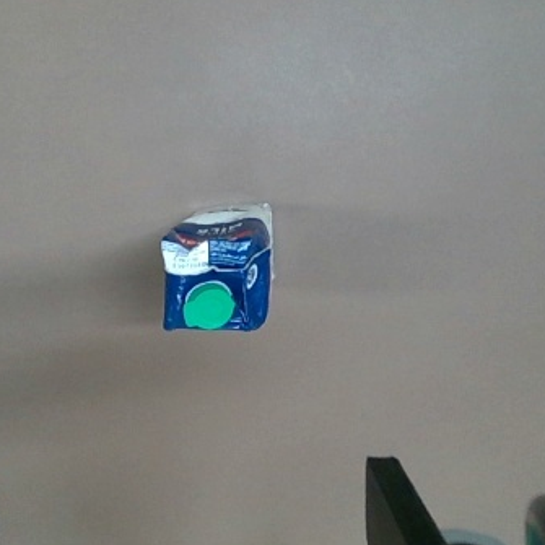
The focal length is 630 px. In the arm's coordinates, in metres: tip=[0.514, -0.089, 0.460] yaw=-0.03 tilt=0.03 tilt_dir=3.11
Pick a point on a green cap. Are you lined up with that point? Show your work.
Green cap: at (209, 303)
Going straight down, the gripper lands at: (213, 284)
Offset right in the picture ~ -0.004 m
Offset up in the picture ~ -0.013 m
Picture right, in the arm's axes = (cos(yaw), sin(yaw)) = (cos(-0.03), sin(-0.03)) = (1.000, -0.030)
Picture up, in the arm's axes = (-sin(yaw), cos(yaw)) = (0.030, 1.000)
Move = offset right * picture right + offset up * picture up = -0.004 * (1.000, -0.030) + (-0.013) * (0.030, 1.000) = (-0.004, -0.013) m
New position = tip + move = (0.514, -0.089) + (-0.004, -0.013) = (0.510, -0.102) m
Length of the move = sqrt((-0.004)**2 + (-0.013)**2) = 0.014 m
Lined up (within 0.02 m)? 0.014 < 0.02, so yes
